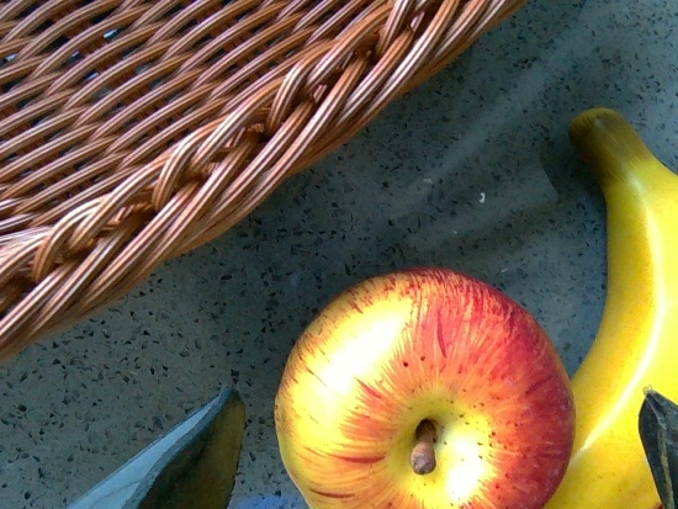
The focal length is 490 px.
Q1. If a flashlight at the table banana were aimed straight at the sorted apple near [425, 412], which way across the photo would its beam point, right or left?
A1. left

Q2. Would a coin placed midway between the sorted apple and the table banana be on the right of the table banana in the photo?
A2. no

